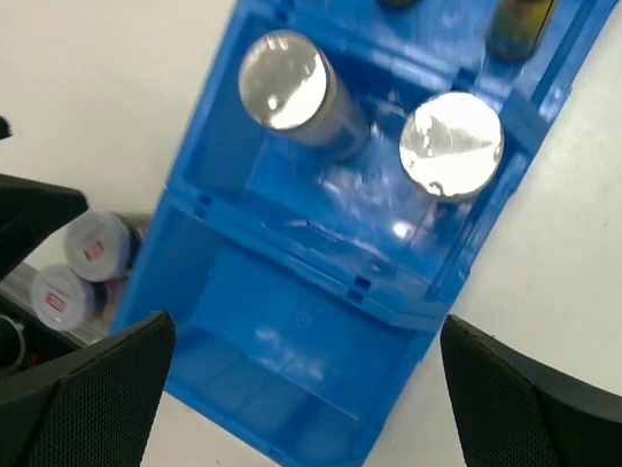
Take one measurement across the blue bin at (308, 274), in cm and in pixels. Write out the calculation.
Actual size: about 24.0 cm
Opposite edges: (203, 93), (481, 245)
Size in the image = sqrt((481 - 203)^2 + (245 - 93)^2) = 317 px
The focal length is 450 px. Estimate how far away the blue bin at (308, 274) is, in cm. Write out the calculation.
Distance from the camera = focal length * actual size / size in the image = 450 * 24.0 / 317 = 34.1 cm
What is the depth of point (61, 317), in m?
0.41
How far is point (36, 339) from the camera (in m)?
0.53
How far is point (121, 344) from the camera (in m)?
0.11
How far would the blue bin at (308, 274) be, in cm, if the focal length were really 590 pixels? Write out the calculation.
Distance from the camera = focal length * actual size / size in the image = 590 * 24.0 / 317 = 44.7 cm
